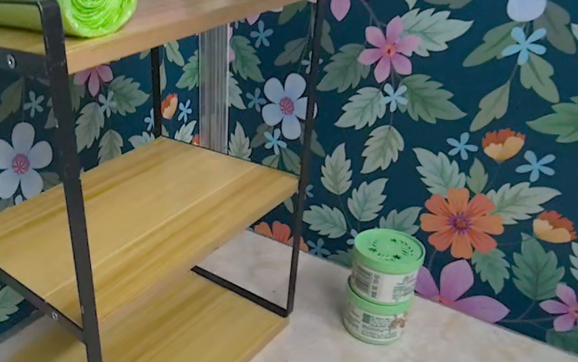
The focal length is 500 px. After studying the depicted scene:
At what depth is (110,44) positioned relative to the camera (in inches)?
10.82

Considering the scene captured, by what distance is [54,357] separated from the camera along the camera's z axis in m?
0.50

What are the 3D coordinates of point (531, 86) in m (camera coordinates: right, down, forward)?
(0.243, -0.090, 0.649)

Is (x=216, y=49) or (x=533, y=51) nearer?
(x=533, y=51)

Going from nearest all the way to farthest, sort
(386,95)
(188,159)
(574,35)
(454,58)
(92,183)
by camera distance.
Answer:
(92,183), (188,159), (574,35), (454,58), (386,95)

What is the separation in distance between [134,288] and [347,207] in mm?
479

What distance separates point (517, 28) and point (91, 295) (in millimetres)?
534

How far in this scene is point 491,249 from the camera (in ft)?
2.37

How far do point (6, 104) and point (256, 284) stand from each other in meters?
0.39

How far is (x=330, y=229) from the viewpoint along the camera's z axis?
823 mm

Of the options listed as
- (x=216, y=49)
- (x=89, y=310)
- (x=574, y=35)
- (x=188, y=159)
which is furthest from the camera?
(x=216, y=49)

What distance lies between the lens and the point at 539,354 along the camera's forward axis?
2.062ft

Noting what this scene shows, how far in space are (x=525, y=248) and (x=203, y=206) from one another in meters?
0.42

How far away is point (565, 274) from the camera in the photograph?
2.265 ft

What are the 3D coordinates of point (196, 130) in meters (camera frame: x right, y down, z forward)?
(-0.157, -0.077, 0.825)

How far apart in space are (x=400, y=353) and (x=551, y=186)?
24.4 cm

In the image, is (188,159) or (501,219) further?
(501,219)

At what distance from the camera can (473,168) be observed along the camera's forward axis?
702mm

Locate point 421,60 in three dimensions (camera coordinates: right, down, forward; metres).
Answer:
(0.145, -0.133, 0.692)

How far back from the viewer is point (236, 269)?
0.71 metres

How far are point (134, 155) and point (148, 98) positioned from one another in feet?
0.52

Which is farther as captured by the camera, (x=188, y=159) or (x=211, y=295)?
(x=211, y=295)

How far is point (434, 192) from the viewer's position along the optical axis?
28.84 inches
